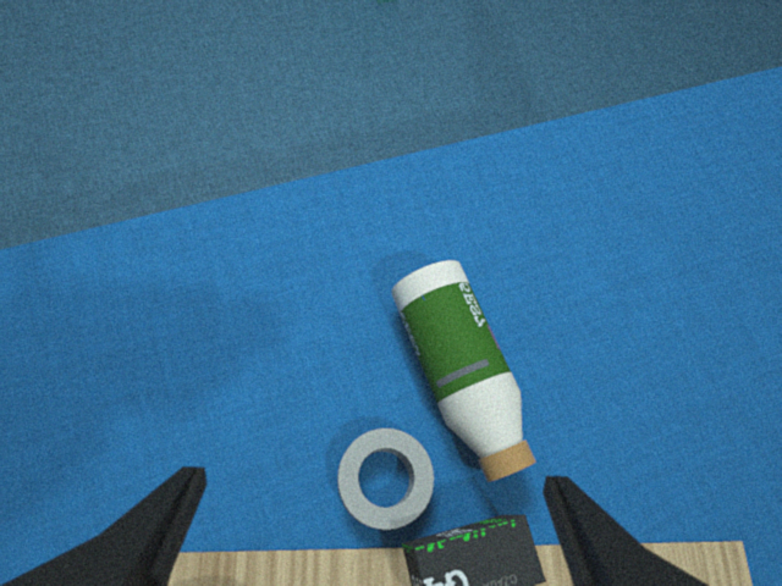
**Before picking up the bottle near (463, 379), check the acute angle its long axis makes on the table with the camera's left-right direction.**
68°

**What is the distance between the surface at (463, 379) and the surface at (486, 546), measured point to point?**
86 millimetres

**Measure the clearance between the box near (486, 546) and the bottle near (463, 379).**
20 millimetres

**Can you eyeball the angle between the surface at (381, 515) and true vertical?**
90°

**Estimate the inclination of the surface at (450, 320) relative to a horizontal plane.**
11°

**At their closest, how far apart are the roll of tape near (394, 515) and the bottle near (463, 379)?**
19 millimetres

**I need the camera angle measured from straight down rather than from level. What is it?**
23°

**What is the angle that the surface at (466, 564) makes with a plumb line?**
90°

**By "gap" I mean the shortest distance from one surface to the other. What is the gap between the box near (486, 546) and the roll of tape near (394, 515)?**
9 millimetres

